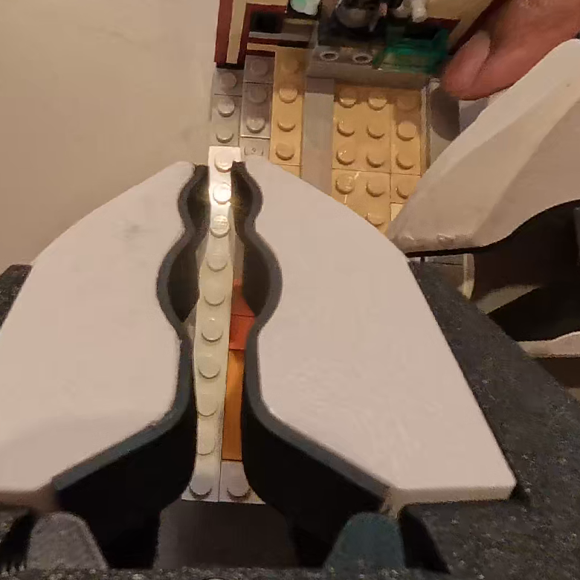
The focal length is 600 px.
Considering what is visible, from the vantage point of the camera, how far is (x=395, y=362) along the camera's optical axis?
8.2cm

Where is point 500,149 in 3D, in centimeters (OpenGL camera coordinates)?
(4.0, 2.9, -12.0)

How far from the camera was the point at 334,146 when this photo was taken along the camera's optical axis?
0.16 metres

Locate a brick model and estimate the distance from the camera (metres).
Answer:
(371, 117), 0.163 metres

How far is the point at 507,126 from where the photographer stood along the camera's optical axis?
118 millimetres

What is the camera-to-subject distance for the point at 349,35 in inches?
5.61

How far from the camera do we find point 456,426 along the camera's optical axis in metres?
0.08

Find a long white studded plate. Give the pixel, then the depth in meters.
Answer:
(215, 271), 0.155 meters

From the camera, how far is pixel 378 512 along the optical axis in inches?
2.67

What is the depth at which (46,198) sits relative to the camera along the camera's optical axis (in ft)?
0.53

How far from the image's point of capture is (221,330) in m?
0.16
